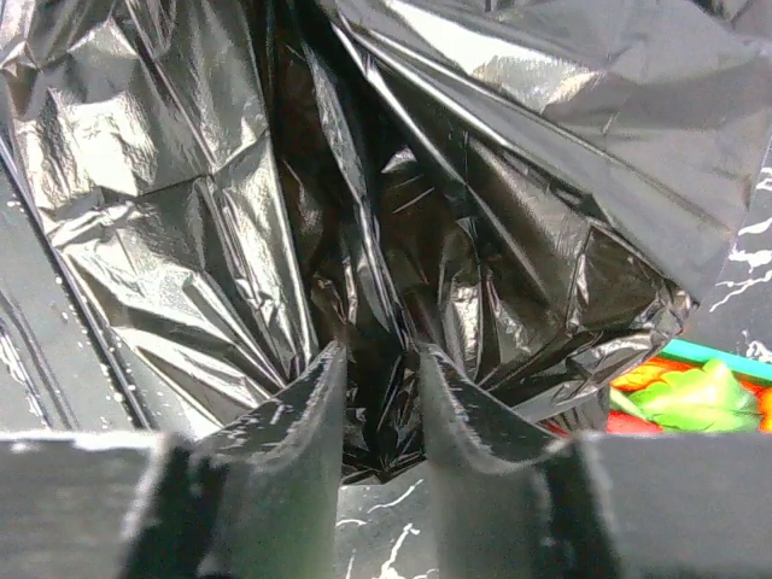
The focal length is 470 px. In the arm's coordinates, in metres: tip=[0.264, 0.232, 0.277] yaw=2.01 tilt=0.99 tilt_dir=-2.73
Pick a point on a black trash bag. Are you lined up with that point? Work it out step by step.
Black trash bag: at (504, 183)
Spot straight below the gripper: (385, 356)
Gap right in the image ≈ 0.038 m
Gap up in the image ≈ 0.054 m
Image right, in the arm's axes = (cos(yaw), sin(yaw)) = (cos(2.01), sin(2.01)) = (-0.425, 0.905)
Image up, in the arm's axes = (-sin(yaw), cos(yaw)) = (-0.905, -0.425)
Move = gap right × image right + gap up × image up = 0.038 × (-0.425, 0.905) + 0.054 × (-0.905, -0.425) = (-0.065, 0.011) m
New position = tip + move = (0.264, 0.232) + (-0.065, 0.011) = (0.199, 0.243) m
Length of the move = √((-0.065)² + 0.011²) = 0.066 m
Lined up (within 0.02 m)? 0.066 ≥ 0.02, so no
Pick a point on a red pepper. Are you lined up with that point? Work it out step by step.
Red pepper: at (623, 422)
Spot straight below the gripper: (385, 356)
Gap right in the image ≈ 0.187 m
Gap up in the image ≈ -0.053 m
Image right, in the arm's axes = (cos(yaw), sin(yaw)) = (cos(2.01), sin(2.01)) = (-0.425, 0.905)
Image up, in the arm's axes = (-sin(yaw), cos(yaw)) = (-0.905, -0.425)
Move = gap right × image right + gap up × image up = 0.187 × (-0.425, 0.905) + (-0.053) × (-0.905, -0.425) = (-0.032, 0.192) m
New position = tip + move = (0.264, 0.232) + (-0.032, 0.192) = (0.232, 0.424) m
Length of the move = √((-0.032)² + 0.192²) = 0.195 m
Lined up (within 0.02 m)? 0.195 ≥ 0.02, so no
